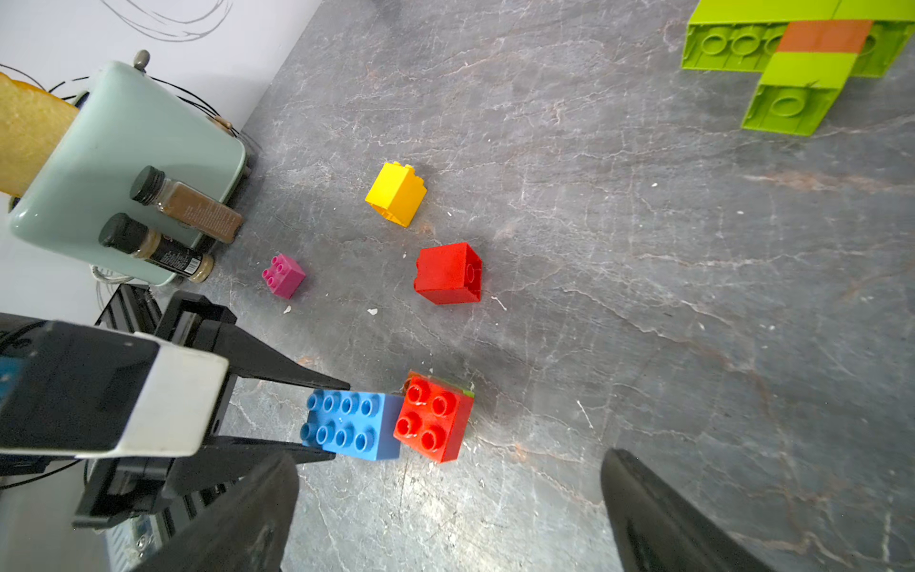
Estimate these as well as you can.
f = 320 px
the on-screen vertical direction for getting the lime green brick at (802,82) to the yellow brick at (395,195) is down
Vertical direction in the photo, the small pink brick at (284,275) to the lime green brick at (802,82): up.
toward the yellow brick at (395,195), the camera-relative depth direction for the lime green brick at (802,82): farther
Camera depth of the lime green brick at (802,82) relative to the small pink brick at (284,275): closer.
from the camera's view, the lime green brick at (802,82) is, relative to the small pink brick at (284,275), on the right.
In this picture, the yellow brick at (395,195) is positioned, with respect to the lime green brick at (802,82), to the left.
